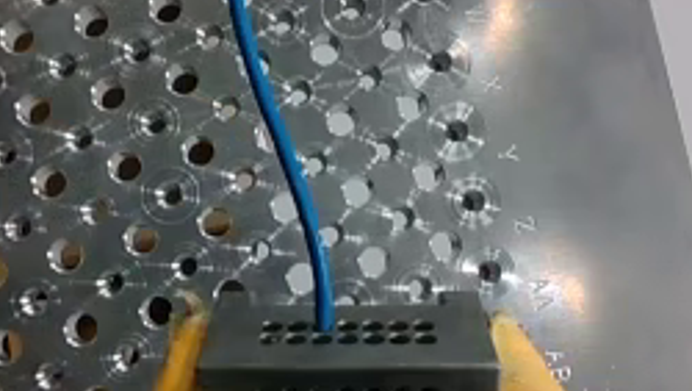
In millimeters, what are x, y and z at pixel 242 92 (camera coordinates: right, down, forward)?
(-28, -28, 227)

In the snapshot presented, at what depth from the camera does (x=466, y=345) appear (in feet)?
0.350

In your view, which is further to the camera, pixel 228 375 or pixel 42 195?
pixel 42 195

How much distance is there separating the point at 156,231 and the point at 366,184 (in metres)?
0.058

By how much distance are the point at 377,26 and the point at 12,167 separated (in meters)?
0.105

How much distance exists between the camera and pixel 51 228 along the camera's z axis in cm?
22.0

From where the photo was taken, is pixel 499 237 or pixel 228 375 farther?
pixel 499 237

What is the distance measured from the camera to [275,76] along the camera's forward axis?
0.228 meters

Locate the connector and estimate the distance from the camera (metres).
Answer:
(347, 342), 0.109 metres

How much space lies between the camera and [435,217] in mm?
228

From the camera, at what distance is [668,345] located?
23.0 centimetres

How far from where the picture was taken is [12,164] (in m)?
0.221

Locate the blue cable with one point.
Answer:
(272, 115)

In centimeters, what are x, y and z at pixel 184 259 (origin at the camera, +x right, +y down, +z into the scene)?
(-4.3, 1.7, 22.2)

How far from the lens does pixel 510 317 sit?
0.227 meters

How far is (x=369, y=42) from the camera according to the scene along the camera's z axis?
0.759ft

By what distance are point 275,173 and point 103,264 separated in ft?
0.170

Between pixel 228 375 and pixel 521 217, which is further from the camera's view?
pixel 521 217

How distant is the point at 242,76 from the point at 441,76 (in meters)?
0.055
